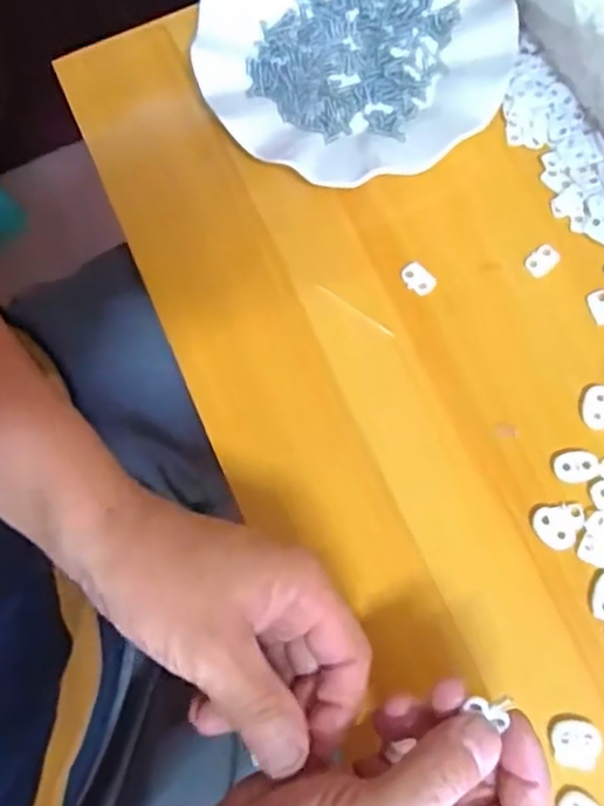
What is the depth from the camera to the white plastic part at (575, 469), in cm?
37.6
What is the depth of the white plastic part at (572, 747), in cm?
34.2
